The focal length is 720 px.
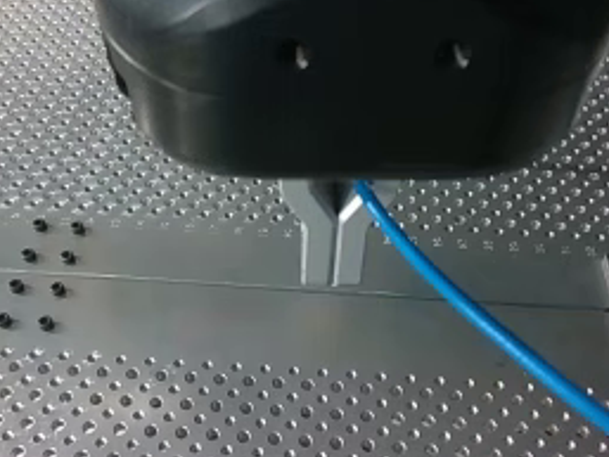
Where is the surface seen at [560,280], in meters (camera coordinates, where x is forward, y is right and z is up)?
(0.558, 0.195, -0.040)

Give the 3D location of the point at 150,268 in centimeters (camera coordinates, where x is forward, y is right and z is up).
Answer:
(54.7, -11.8, -3.1)

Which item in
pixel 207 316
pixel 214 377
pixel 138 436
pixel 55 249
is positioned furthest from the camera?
pixel 55 249

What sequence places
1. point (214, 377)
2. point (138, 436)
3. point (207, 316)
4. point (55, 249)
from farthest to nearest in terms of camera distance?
point (55, 249) > point (207, 316) > point (214, 377) > point (138, 436)

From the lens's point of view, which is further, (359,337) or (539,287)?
(539,287)

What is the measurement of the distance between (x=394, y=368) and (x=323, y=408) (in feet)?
0.195

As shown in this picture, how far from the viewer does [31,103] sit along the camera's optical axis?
0.666 meters

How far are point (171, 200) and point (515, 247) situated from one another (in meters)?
0.280

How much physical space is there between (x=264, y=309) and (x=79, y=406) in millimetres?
144

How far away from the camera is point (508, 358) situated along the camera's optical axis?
512mm

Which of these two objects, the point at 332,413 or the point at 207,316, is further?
the point at 207,316

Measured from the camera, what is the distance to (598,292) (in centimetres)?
55.4

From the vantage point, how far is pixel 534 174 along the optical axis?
2.084 ft

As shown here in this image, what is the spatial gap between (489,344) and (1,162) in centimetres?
42.8

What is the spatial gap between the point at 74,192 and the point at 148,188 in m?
0.060

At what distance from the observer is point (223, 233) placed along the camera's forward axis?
0.573 m

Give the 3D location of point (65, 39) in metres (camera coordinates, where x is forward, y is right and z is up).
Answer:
(0.733, -0.245, 0.194)

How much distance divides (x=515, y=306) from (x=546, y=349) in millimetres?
39

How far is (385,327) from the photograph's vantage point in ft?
1.714

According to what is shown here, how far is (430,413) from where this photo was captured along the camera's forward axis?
1.576 feet

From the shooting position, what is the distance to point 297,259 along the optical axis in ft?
1.837

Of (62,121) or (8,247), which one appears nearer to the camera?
(8,247)

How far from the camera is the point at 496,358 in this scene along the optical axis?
0.511m
